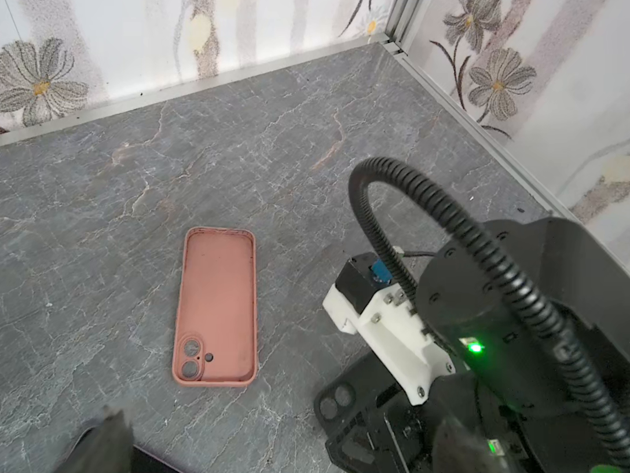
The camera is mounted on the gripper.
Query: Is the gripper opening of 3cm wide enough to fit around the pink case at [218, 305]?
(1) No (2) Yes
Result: (1)
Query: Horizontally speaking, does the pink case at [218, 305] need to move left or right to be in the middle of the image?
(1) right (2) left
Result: (1)
